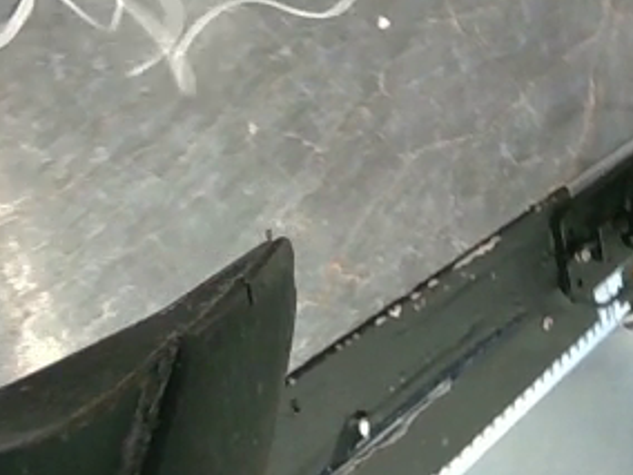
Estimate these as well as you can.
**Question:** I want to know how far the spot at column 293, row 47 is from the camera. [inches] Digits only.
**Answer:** 16.8

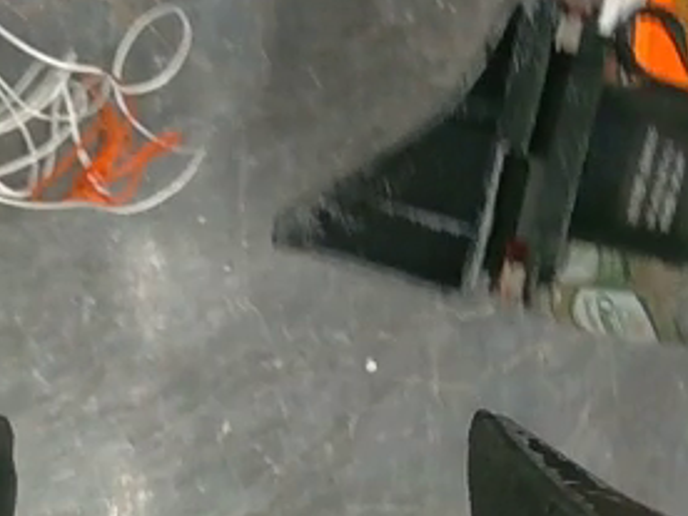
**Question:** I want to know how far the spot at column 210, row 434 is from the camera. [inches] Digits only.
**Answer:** 17.2

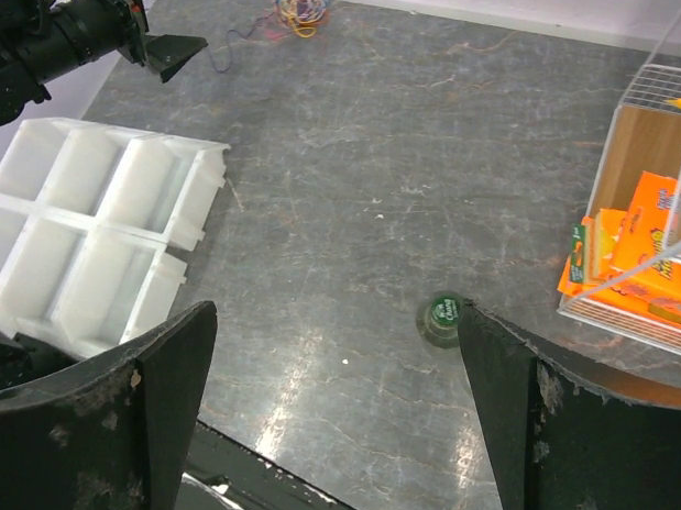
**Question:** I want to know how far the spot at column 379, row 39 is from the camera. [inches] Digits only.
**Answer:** 27.5

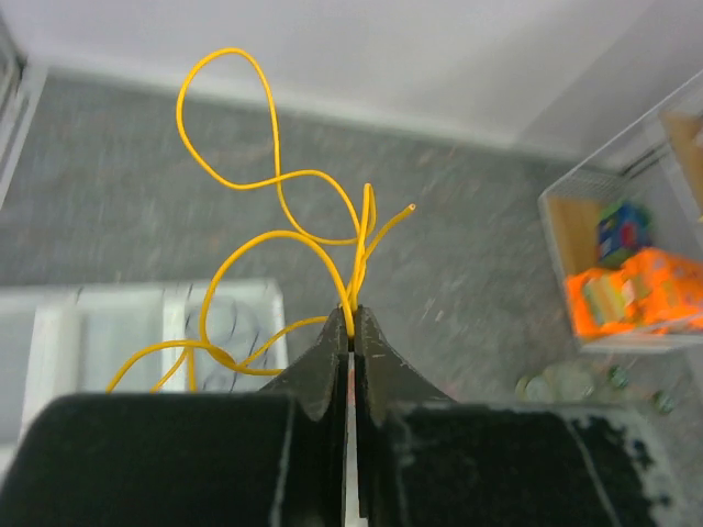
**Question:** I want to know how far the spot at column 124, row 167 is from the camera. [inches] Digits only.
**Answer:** 24.1

